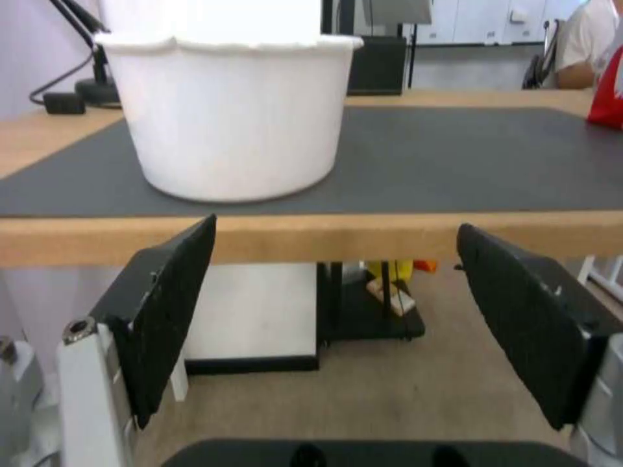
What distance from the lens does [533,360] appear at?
0.09 metres

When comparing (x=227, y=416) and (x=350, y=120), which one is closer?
(x=350, y=120)

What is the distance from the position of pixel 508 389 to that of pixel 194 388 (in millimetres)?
1158

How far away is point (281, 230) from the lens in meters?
0.24

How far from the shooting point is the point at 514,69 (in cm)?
306.2

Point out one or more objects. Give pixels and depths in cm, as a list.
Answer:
- bowl [226, 113]: 22.9 cm

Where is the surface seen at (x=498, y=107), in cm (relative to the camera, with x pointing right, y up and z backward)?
(38.0, 19.4, -63.0)

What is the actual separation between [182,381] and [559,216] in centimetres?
115.1

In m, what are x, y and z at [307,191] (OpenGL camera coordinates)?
(-0.003, 0.031, -0.292)

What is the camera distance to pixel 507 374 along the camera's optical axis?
1.20 meters

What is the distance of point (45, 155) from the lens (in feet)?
1.17

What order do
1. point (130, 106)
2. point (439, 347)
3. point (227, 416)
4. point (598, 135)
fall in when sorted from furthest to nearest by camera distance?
point (439, 347) → point (227, 416) → point (598, 135) → point (130, 106)

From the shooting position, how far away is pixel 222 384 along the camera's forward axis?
1.15 m

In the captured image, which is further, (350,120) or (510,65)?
(510,65)

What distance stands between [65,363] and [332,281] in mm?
1236

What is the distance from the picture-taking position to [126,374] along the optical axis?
79mm

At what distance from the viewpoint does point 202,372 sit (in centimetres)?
117.8

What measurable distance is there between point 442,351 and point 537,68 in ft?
5.65
